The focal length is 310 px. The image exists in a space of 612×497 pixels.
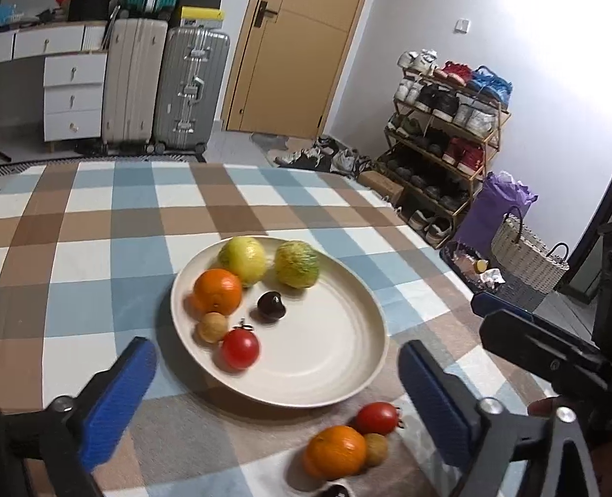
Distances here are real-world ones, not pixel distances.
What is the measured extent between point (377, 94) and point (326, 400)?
2559mm

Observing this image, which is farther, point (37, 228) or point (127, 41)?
point (127, 41)

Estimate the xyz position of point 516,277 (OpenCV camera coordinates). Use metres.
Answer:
(0.821, 0.108, 0.972)

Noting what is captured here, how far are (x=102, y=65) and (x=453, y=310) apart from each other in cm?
175.8

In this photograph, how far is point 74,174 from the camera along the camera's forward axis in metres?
0.37

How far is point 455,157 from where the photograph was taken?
1501 mm

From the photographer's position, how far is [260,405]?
20.8 centimetres

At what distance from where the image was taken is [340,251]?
16.41 inches

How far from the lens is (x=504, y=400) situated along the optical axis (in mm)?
275

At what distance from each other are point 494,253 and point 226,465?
123.1 centimetres

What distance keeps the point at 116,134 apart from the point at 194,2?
900 mm

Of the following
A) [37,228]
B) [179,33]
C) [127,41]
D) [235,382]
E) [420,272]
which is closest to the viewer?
[235,382]

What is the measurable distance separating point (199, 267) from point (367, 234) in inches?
11.47

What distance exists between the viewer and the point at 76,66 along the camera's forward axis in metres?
1.01

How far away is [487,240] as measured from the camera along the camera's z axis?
1.31 meters

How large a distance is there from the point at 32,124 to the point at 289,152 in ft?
6.42

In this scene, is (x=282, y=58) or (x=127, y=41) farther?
(x=282, y=58)

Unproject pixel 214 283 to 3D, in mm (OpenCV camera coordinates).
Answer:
(-73, 28, 237)

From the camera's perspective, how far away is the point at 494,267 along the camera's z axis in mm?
1055

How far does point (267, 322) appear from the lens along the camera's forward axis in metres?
0.27

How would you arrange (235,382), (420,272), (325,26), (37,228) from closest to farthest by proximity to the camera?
(235,382), (37,228), (420,272), (325,26)

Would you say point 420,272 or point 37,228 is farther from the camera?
point 420,272

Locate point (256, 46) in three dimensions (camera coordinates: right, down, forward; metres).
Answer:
(-0.338, -1.548, 1.940)
